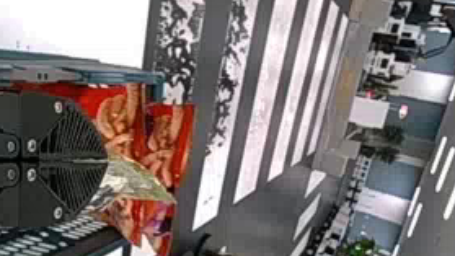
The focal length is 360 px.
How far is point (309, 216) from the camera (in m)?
7.850
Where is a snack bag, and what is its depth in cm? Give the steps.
Pixel: (170, 119)
Edges: (163, 184), (171, 106)
Size in pixels = sqrt((171 - 163)**2 + (184 - 106)**2) = 78 px
Actual size ~ 7.9 cm
Depth = focal length * actual size / size in pixels = 360 * 7.9 / 78 = 36.5 cm
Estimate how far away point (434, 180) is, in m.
10.172
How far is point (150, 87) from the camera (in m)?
0.387
